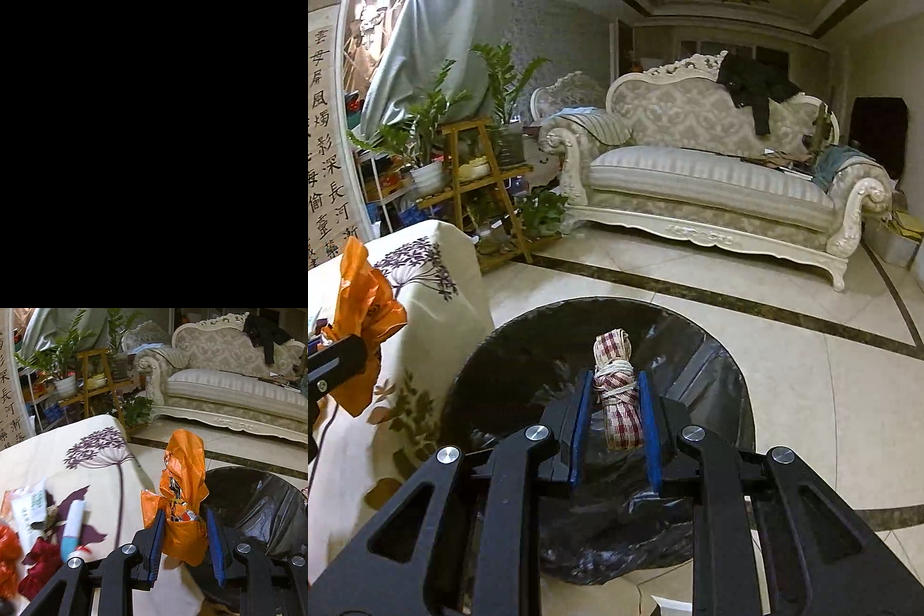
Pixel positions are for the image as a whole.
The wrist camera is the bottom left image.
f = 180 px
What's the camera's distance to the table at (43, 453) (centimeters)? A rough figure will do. 31 cm
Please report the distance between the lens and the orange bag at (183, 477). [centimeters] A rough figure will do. 12 cm
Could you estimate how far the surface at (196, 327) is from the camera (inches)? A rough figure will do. 65 in
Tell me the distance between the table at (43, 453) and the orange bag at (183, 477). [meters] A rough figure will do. 0.30 m
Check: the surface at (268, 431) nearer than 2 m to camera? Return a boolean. true
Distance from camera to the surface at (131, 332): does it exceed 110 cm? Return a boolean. true
